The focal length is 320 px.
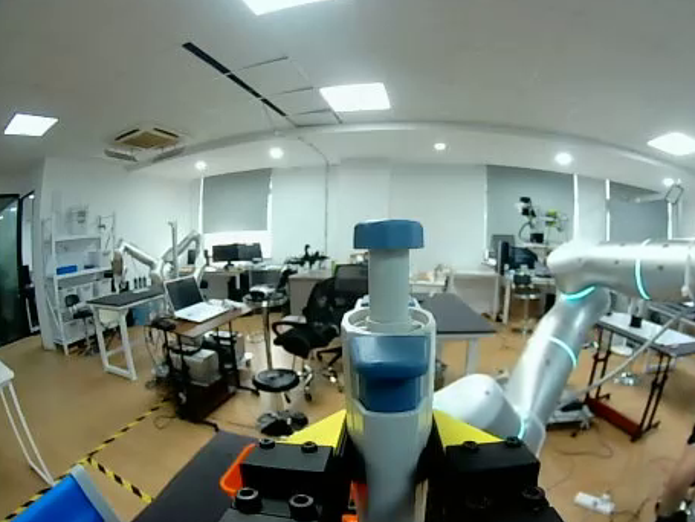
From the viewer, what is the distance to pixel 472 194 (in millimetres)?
4896

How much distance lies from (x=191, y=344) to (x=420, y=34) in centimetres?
308.7

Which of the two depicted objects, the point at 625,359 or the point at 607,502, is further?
the point at 625,359

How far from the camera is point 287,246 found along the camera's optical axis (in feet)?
18.369

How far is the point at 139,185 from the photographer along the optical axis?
14.917ft

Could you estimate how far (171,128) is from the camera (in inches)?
127.30

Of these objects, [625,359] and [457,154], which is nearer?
[625,359]

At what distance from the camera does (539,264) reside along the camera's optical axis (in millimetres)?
4640

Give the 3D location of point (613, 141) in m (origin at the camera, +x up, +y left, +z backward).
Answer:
(1.588, -3.133, -2.767)

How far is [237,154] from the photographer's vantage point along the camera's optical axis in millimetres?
4482

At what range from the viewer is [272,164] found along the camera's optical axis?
17.060 ft

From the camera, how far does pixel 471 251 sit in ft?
16.293

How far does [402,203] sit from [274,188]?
89.34 inches

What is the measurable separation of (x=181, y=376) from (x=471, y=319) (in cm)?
222.2

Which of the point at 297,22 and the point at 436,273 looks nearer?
the point at 297,22

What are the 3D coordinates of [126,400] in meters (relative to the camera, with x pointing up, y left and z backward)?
(-1.103, 1.937, -2.102)

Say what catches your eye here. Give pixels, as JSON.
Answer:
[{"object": "blue-and-white plastic pipette", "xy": [390, 414]}, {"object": "white-and-blue pipette", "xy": [390, 353]}]

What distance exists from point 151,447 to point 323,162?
4.764 metres
